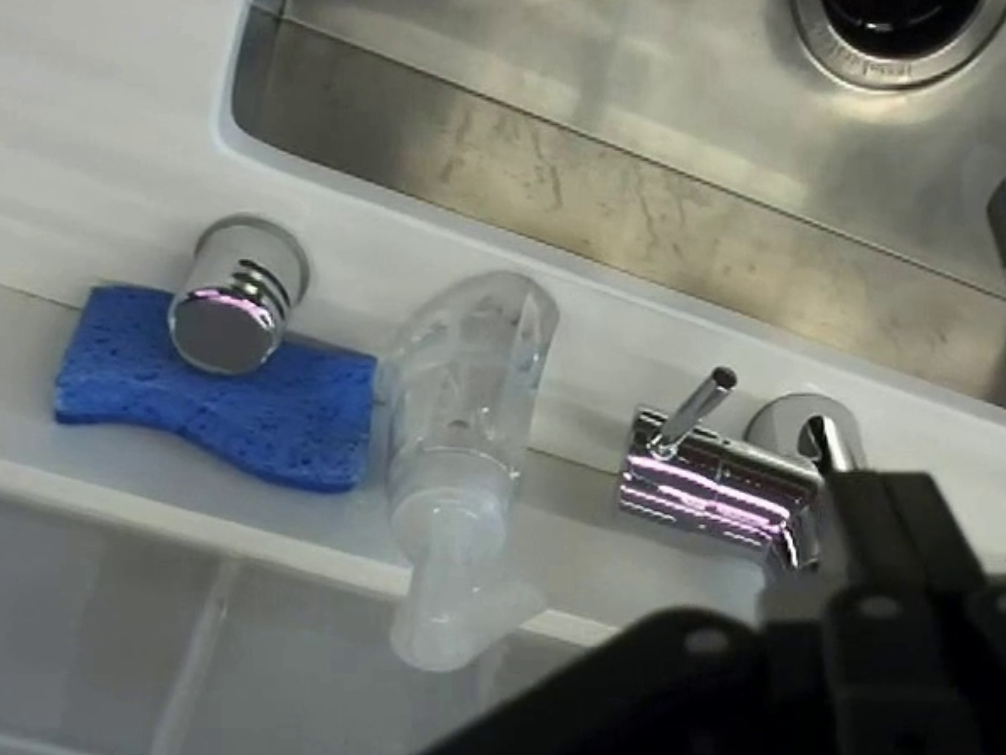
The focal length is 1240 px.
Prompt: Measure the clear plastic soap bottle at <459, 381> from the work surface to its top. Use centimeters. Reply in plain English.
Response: Its top is 18.7 cm up.

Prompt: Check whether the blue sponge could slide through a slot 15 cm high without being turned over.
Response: Yep.

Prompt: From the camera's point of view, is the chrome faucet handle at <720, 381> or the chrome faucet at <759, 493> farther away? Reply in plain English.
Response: The chrome faucet is more distant.

